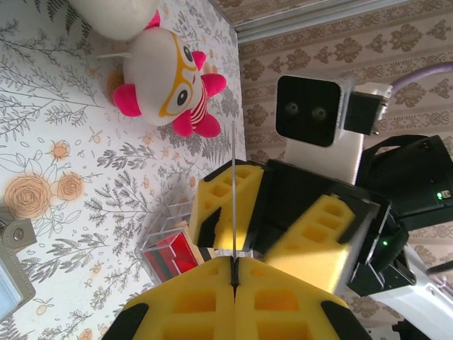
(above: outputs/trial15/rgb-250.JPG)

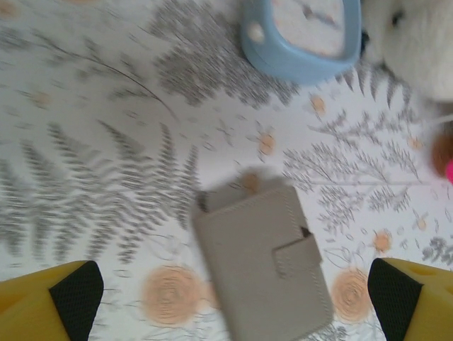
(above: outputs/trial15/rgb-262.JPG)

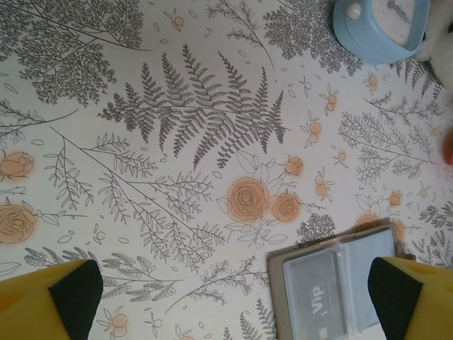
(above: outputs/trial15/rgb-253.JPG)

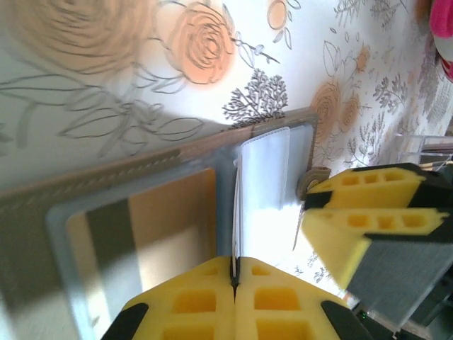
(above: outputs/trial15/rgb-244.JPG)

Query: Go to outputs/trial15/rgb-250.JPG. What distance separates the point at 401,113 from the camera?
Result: The photo places the point at 401,113 at a depth of 0.685 m.
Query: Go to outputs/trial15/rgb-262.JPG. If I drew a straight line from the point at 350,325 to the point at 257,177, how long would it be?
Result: distance from the point at 350,325 to the point at 257,177 is roughly 0.142 m
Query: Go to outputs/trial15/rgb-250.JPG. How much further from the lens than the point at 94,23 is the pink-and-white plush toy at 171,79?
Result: The distance from the camera to the pink-and-white plush toy at 171,79 minus the distance to the point at 94,23 comes out to 0.059 m.
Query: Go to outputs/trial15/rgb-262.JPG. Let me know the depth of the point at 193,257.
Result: The camera is separated from the point at 193,257 by 0.197 m.
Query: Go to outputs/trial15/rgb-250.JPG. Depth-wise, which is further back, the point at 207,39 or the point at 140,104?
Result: In terms of distance to the camera, between the point at 207,39 and the point at 140,104 the larger belongs to the point at 207,39.
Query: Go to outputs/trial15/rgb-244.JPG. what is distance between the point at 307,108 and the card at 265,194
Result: Taking depth into account, the point at 307,108 and the card at 265,194 are 0.057 m apart.
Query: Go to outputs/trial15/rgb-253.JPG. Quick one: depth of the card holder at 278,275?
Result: Measured from the camera, the card holder at 278,275 is 0.249 m away.
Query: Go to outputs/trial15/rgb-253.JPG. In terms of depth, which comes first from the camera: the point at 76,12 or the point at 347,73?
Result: Of the point at 76,12 and the point at 347,73, the one in front from the camera's view is the point at 76,12.
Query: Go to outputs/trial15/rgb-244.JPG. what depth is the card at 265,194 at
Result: The card at 265,194 lies at roughly 0.152 m from the camera.
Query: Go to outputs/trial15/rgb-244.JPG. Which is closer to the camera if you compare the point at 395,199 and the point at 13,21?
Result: Weighing the point at 395,199 against the point at 13,21 for camera distance, the nearer is the point at 13,21.
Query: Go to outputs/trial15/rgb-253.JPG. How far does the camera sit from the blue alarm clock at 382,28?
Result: In camera coordinates, the blue alarm clock at 382,28 has a depth of 0.257 m.
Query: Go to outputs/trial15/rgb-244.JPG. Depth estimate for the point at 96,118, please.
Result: In camera coordinates, the point at 96,118 has a depth of 0.080 m.
